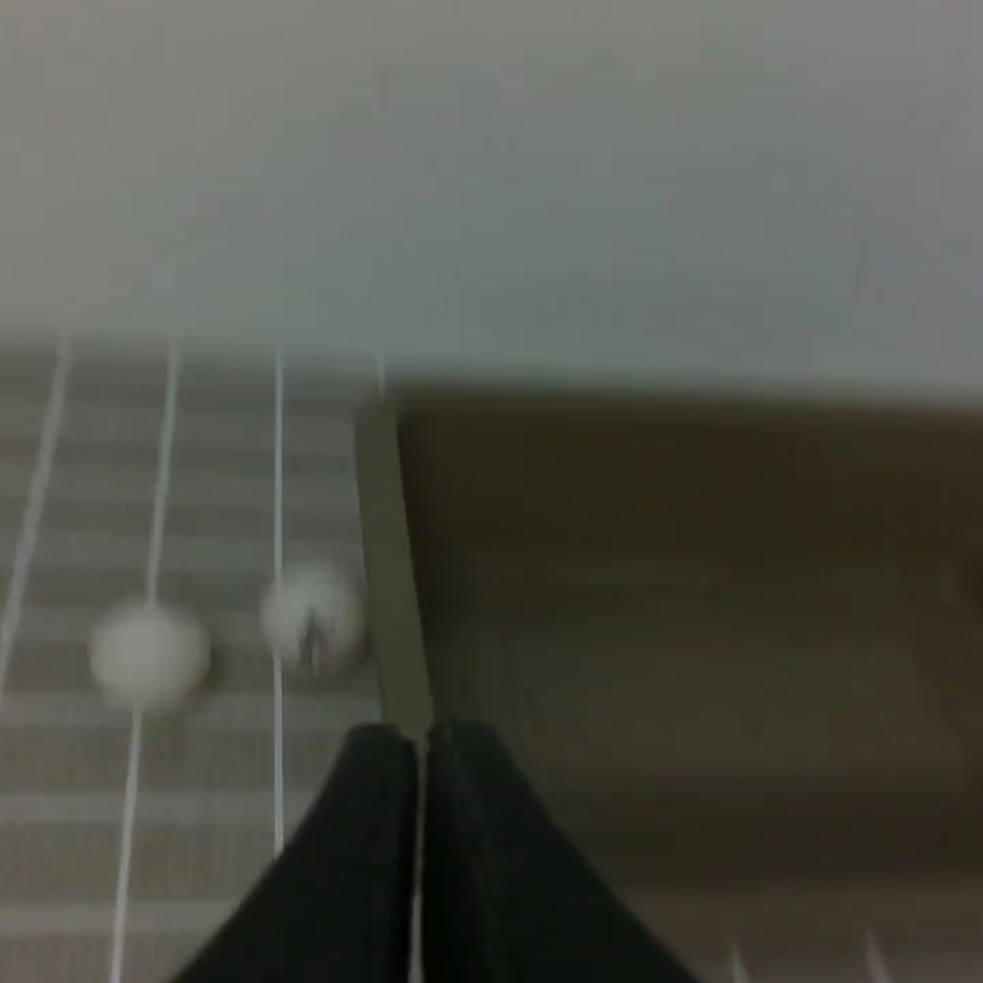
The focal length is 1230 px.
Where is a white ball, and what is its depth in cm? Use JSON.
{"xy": [148, 643], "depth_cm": 42.2}
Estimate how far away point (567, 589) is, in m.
0.482
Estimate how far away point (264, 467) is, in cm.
51.0
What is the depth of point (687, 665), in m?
0.464
